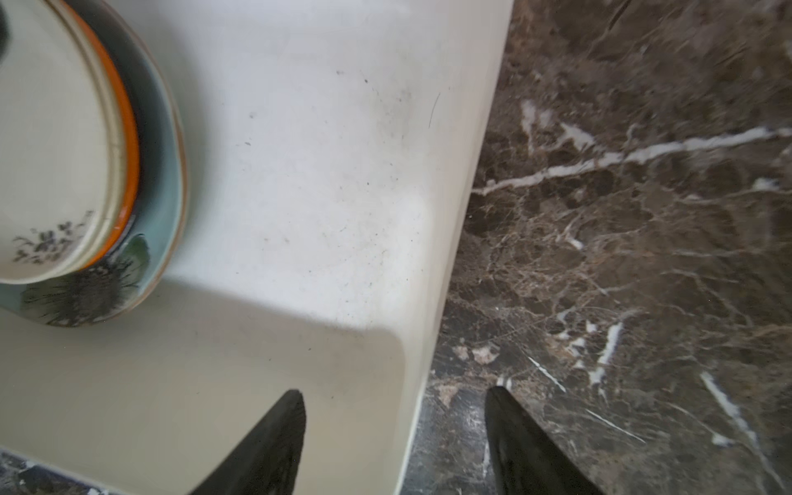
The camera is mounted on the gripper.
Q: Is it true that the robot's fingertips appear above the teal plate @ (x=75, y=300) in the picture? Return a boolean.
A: False.
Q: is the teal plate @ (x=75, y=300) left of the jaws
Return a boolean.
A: True
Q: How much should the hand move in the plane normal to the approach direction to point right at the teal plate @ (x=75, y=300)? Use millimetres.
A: It's 215 millimetres to the left and 28 millimetres down in the gripper's frame.
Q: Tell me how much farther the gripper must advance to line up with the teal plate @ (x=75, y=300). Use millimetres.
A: About 93 millimetres, forward only.
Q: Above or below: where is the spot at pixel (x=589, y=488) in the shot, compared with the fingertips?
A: The spot at pixel (x=589, y=488) appears below the fingertips in the shot.
